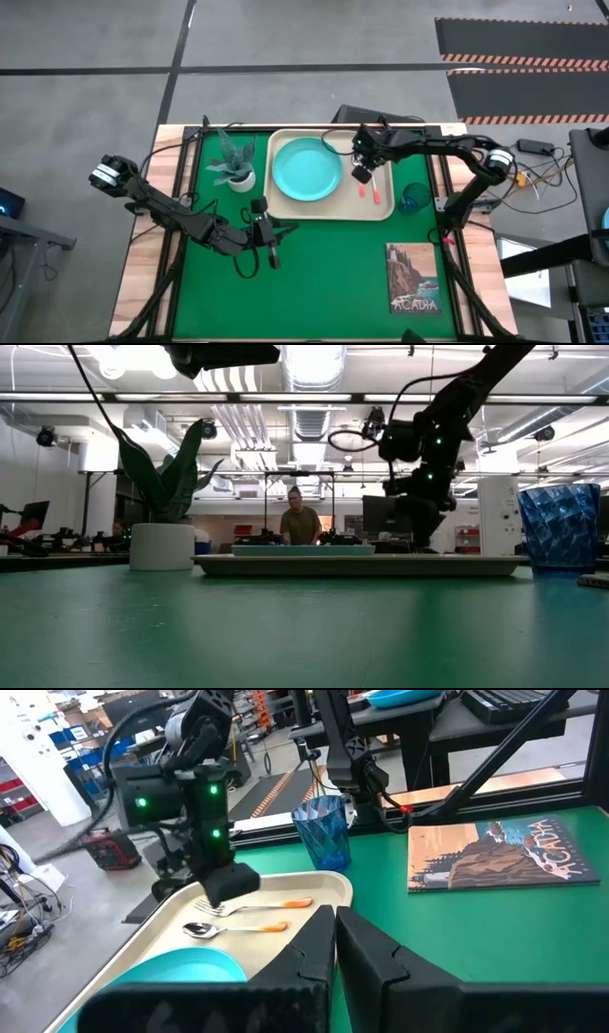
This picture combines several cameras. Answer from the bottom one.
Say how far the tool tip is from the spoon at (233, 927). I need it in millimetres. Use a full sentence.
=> The separation between the fingertips and the spoon at (233, 927) measures 399 mm.
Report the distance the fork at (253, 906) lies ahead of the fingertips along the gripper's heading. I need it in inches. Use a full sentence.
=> Projected onto the approach axis, the distance from the fingertips to the fork at (253, 906) comes to 14.3 in.
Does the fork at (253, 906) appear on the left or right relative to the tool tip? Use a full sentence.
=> With the gripper as reference, the fork at (253, 906) sits to the left.
